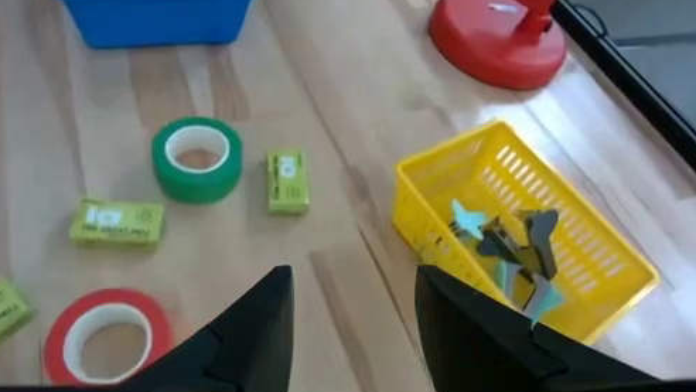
**Question:** How do I reposition the tool tip sideways and up or down so it's aimed at the red tape roll?
A. right 12.8 cm / up 8.3 cm
B. left 12.8 cm / up 8.3 cm
C. left 12.8 cm / down 8.3 cm
D. right 12.8 cm / down 8.3 cm
**Answer:** C. left 12.8 cm / down 8.3 cm

